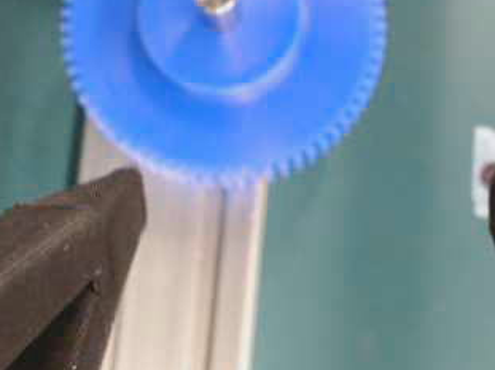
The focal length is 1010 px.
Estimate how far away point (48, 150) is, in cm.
34.9
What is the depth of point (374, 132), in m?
0.363
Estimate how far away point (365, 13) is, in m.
0.309
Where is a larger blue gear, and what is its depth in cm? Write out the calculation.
Location: (239, 104)
Edges: (64, 34), (385, 34)
Span in the image = 385 - 64 = 321 px
Physical span ≈ 9.8 cm
Depth = focal length × physical span / span in the image = 1010 × 9.8 / 321 = 30.8 cm
